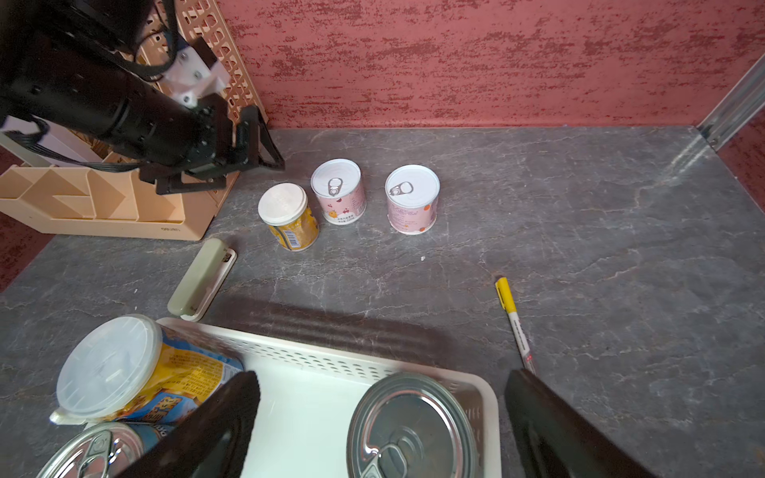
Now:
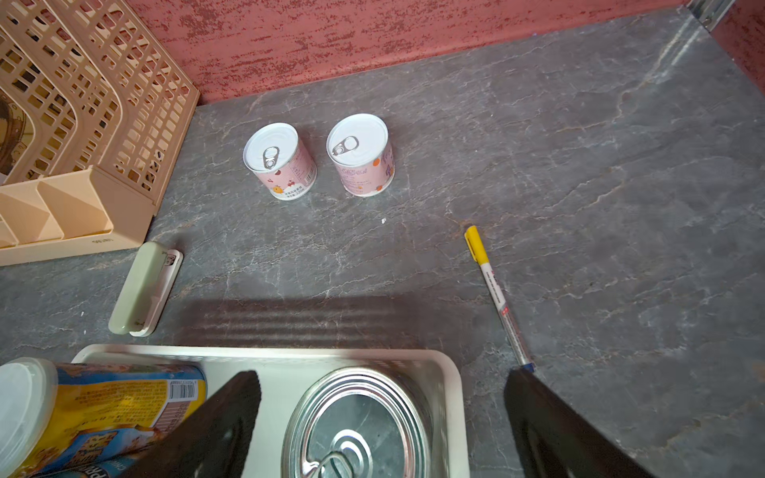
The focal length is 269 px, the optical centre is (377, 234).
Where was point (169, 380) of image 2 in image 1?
[224, 363]
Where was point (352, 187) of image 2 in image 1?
[399, 225]
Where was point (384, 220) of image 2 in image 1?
[423, 258]
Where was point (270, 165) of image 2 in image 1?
[334, 193]
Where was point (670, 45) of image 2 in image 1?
[682, 156]
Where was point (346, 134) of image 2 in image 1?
[402, 179]
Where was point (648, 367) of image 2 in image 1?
[657, 434]
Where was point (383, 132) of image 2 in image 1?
[435, 184]
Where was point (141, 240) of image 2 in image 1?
[201, 235]
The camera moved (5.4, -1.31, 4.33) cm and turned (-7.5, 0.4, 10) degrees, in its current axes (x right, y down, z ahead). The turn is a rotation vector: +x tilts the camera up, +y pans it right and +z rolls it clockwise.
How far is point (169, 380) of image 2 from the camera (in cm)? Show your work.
In image 1: (224, 363)
Lens distortion: small, but non-square pixels can throw off triangulation
Estimated depth: about 25.1 cm
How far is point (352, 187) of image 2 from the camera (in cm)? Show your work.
In image 1: (399, 225)
Lens distortion: small
With the camera's turn undone = (399, 225) rotated by (7.5, -0.4, -10) degrees = (392, 186)
Disparity in x = 392 - 352 = 40 px
Pixels from centre = 392 - 377 = 15 px
Depth = (focal length * move right - pixels from centre * move ahead) / disparity = (269 * 5.4 - 15 * 4.33) / 40 = (1452.6 - 64.95) / 40 = 1387.65 / 40 = 34.7 cm
